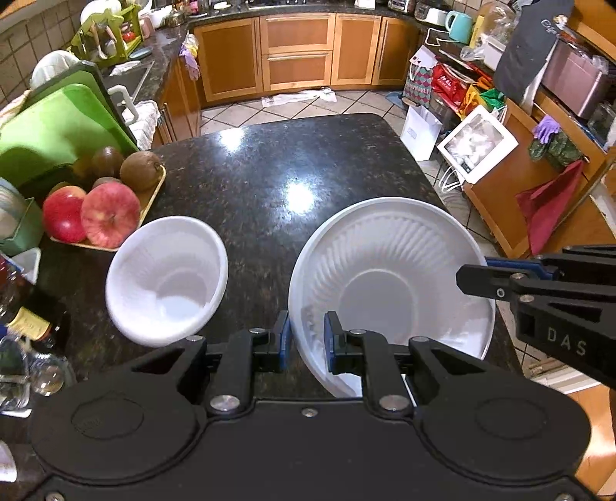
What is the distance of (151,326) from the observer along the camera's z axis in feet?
0.73

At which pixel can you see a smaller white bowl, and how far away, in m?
[167,278], 0.290 m

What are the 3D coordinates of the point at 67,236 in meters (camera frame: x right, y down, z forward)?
(-0.317, -0.017, 0.272)

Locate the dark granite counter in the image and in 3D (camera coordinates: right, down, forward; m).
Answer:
[270, 169], at (-0.056, -0.111, 0.383)

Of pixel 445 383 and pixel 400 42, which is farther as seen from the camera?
pixel 400 42

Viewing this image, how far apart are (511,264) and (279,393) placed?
0.707ft

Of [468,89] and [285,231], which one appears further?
[468,89]

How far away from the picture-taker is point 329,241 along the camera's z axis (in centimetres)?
16.1

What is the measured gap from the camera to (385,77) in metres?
2.30

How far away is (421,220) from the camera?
0.551 ft

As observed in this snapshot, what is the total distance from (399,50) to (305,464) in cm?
283.1

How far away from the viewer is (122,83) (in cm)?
88.9

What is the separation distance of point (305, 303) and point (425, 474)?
11.5cm

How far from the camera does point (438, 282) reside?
174 mm

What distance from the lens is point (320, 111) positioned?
2193 millimetres

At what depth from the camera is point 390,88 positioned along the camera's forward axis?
242.3 cm

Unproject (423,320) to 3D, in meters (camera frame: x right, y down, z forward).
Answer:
(0.075, 0.047, 0.178)

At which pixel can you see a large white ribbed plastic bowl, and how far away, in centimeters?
[388, 277], 18.2 centimeters

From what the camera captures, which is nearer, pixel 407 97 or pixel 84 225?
pixel 84 225

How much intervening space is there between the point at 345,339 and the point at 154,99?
1049 millimetres
